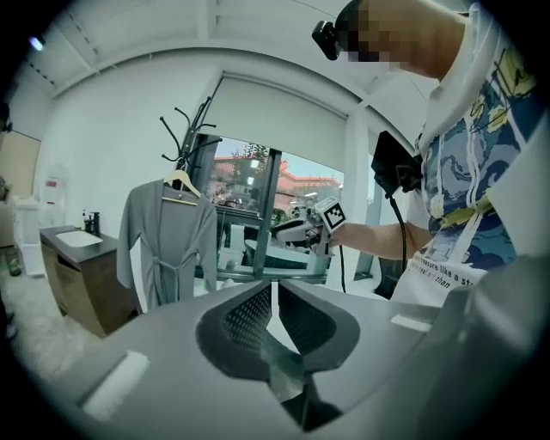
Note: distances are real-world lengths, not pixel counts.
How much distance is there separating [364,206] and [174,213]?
1542 mm

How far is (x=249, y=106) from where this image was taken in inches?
40.32

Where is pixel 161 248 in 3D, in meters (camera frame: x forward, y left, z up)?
(0.525, 0.572, -0.155)

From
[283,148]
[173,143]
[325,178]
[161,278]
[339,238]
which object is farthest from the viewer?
[325,178]

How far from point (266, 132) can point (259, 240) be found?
100.0 cm

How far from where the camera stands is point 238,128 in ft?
3.334

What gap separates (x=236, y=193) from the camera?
113.8 cm

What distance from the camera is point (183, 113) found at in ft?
1.818

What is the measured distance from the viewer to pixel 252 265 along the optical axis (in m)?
1.199

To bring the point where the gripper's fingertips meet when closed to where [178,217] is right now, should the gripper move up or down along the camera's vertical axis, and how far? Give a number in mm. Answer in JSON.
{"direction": "up", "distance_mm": 55}

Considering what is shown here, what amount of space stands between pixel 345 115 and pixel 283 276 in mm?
2074

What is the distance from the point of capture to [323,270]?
1.523 metres

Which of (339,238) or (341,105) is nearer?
(339,238)

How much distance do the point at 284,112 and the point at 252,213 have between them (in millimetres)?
1083

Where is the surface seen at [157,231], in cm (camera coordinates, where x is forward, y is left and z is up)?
(50.4, 57.3, -6.6)

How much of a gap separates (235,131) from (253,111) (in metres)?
0.298

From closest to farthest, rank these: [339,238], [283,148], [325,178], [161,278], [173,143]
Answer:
[339,238], [161,278], [173,143], [283,148], [325,178]

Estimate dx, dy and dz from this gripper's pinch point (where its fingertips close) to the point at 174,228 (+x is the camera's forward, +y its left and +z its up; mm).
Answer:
(446, 510, 3)

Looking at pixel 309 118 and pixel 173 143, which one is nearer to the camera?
pixel 173 143

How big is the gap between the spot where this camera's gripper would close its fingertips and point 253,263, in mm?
1170

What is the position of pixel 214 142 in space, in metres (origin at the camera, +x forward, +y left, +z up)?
(0.614, 0.333, 0.416)

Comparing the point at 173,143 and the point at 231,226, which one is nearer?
the point at 173,143

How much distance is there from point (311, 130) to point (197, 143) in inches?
44.57

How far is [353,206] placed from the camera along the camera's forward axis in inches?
44.85

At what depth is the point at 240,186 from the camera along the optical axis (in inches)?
44.93

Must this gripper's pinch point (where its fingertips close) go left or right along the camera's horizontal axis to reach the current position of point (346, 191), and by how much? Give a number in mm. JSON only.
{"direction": "right", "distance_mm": 733}

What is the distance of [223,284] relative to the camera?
0.963 m
